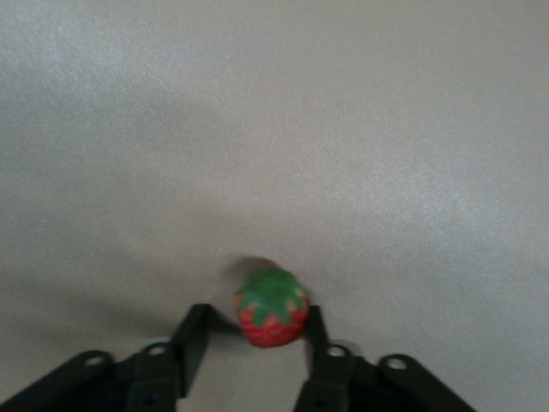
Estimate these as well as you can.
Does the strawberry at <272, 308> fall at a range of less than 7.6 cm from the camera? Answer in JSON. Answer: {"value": false}
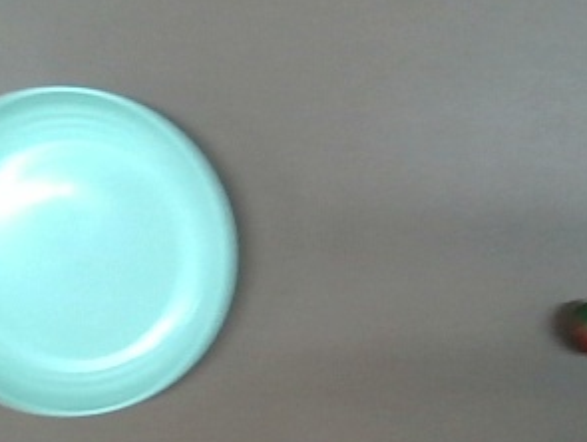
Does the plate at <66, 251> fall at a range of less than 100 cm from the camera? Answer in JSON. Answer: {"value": true}
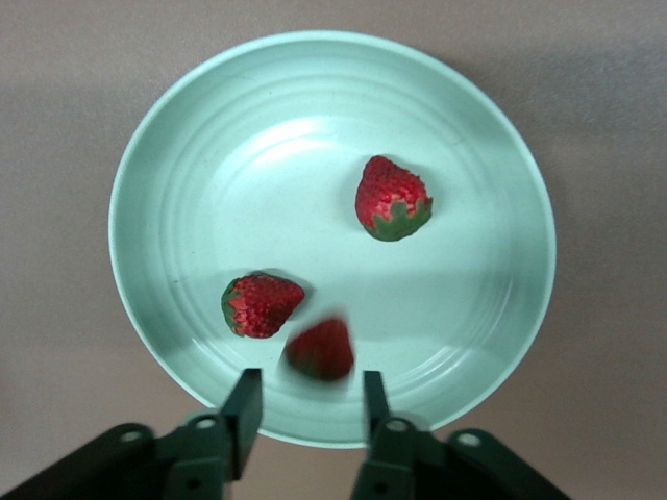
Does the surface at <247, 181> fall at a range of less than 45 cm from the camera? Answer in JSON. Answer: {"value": true}
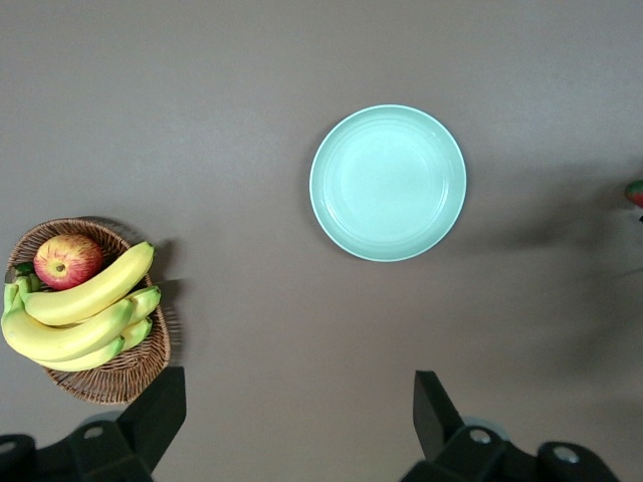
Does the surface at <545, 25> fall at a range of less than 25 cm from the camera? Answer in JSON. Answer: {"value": false}
